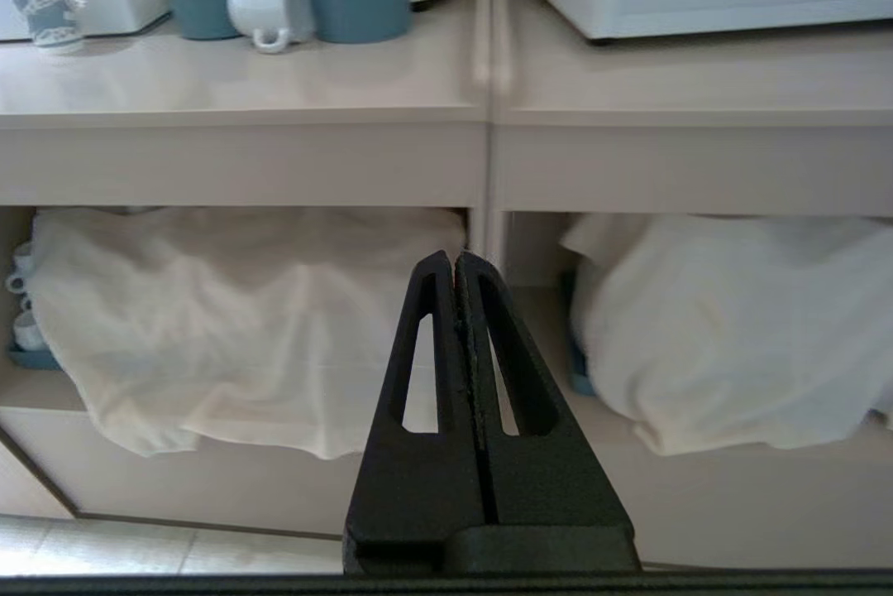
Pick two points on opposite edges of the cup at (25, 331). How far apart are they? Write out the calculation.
True size ~ 6.8 cm
Edges: (18, 315), (34, 351)
Size in the image = sqrt((34 - 18)**2 + (351 - 315)**2) = 39 px
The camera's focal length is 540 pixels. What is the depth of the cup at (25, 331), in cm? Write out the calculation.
Distance from the camera = focal length * true size / size in the image = 540 * 6.8 / 39 = 94.2 cm
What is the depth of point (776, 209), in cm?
48.9
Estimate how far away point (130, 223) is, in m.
0.879
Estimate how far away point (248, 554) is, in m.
1.065
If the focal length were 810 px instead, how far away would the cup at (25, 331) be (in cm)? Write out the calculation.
Distance from the camera = focal length * true size / size in the image = 810 * 6.8 / 39 = 141.2 cm
